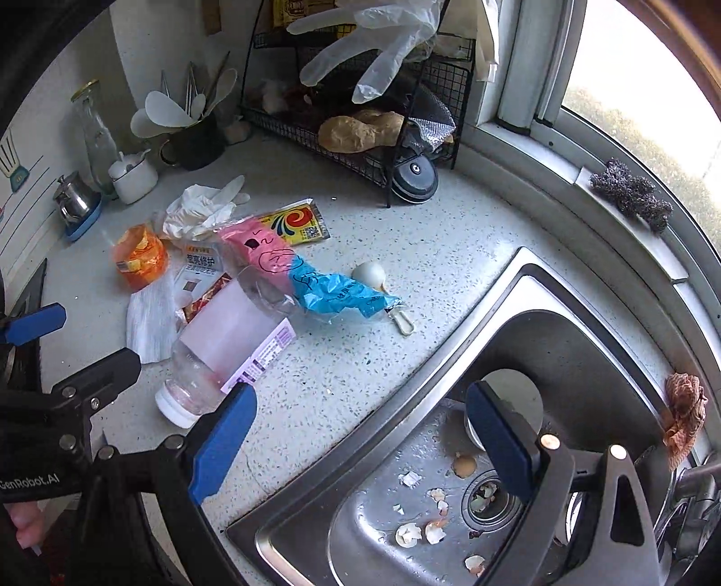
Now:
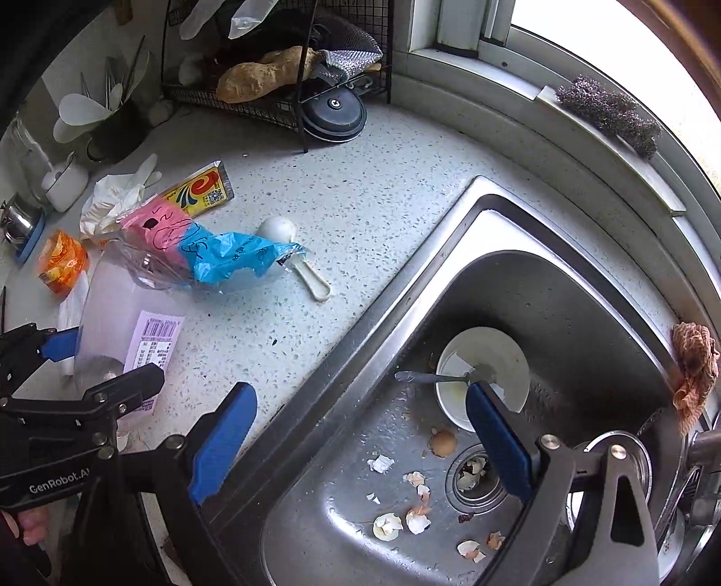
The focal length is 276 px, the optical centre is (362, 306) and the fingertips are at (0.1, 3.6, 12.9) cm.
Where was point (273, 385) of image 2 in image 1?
[366, 394]
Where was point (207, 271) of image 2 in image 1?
[314, 301]
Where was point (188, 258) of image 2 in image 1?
[296, 286]
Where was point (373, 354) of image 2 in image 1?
[441, 379]
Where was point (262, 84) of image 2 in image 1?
[364, 143]
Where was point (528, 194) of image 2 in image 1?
[558, 263]
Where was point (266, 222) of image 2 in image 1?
[362, 266]
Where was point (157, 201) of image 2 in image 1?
[253, 223]
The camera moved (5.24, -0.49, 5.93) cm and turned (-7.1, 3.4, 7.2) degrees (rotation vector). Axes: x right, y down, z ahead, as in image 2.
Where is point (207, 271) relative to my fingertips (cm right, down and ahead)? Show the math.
In image 1: (314, 301)
Lens distortion: too large to triangulate
Estimated depth ≈ 15.9 cm
Right of the camera ≈ -10.1 cm
Down from the camera ≈ -2.3 cm
From the fingertips = (right, down, depth) - fingertips = (-10.1, -2.3, 15.9) - (0.1, 3.6, 12.9) = (-10.2, -5.9, 3.0) cm
Between the fingers? no
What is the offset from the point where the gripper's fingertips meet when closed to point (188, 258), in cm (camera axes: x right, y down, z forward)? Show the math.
In image 1: (296, 286)
Lens distortion: too large to triangulate
Estimated depth ≈ 16.2 cm
Right of the camera ≈ -12.1 cm
Down from the camera ≈ -3.3 cm
From the fingertips = (right, down, depth) - fingertips = (-12.1, -3.3, 16.2) - (0.1, 3.6, 12.9) = (-12.2, -6.9, 3.3) cm
Between the fingers? no
